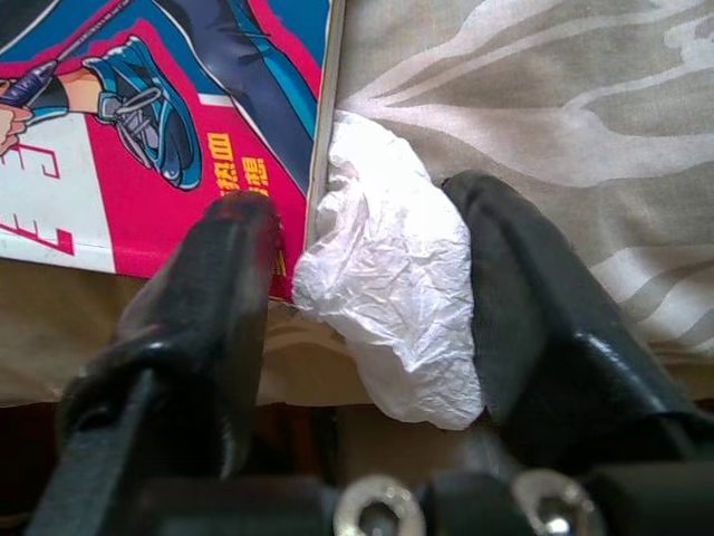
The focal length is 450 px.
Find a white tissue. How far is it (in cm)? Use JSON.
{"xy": [383, 276], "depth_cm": 8.7}
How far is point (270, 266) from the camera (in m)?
0.09
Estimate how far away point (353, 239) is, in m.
0.10
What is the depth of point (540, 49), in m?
0.10
